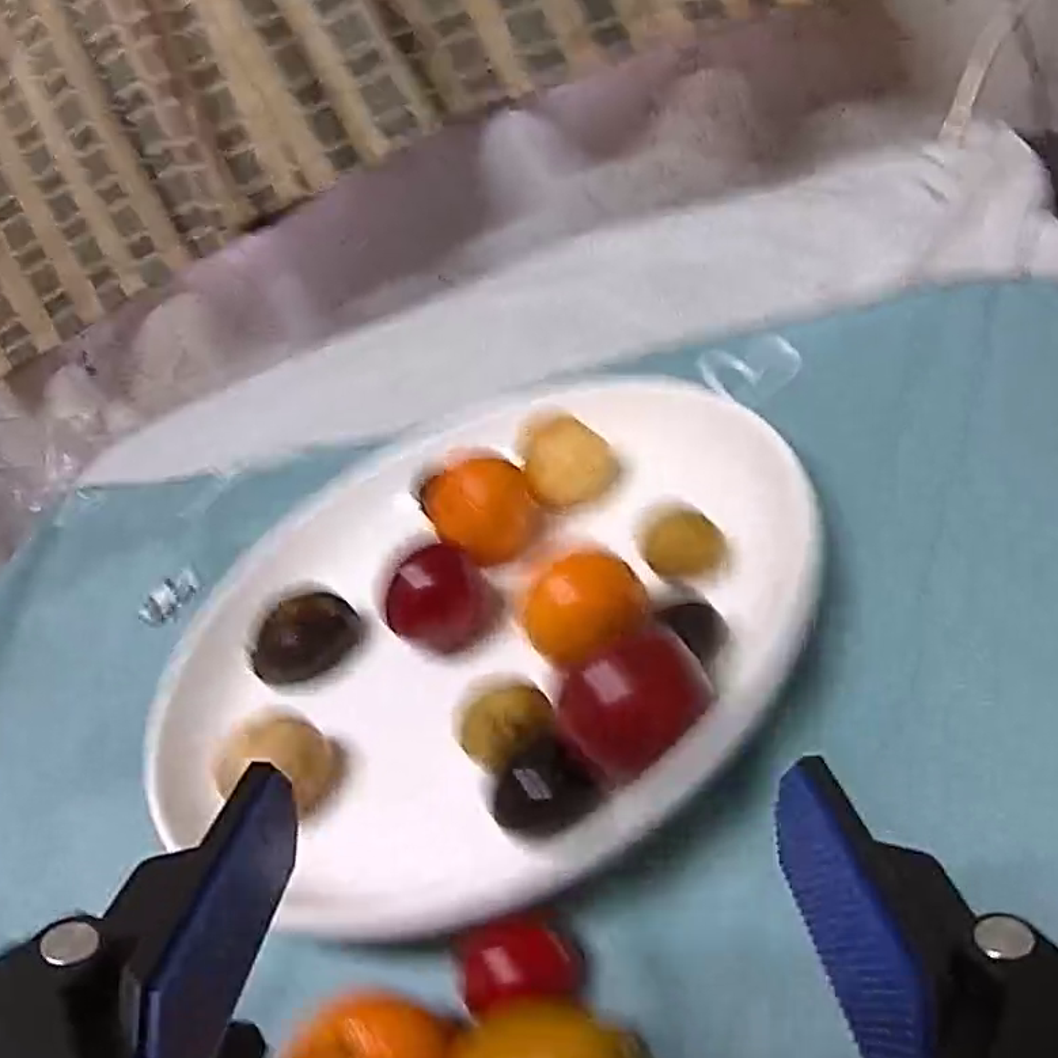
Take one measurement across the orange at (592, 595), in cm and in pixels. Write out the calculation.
Actual size ≈ 3.9 cm
Opposite edges: (526, 636), (631, 572)
Apparent size = √((631 - 526)² + (636 - 572)²) = 123 px
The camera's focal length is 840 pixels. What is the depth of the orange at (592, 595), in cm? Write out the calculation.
Depth = focal length × actual size / apparent size = 840 × 3.9 / 123 = 26.6 cm
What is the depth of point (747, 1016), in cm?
16.6
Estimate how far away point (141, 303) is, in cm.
116.6
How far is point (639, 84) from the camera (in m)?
0.909
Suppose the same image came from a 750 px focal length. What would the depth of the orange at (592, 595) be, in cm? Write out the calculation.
Depth = focal length × actual size / apparent size = 750 × 3.9 / 123 = 23.8 cm
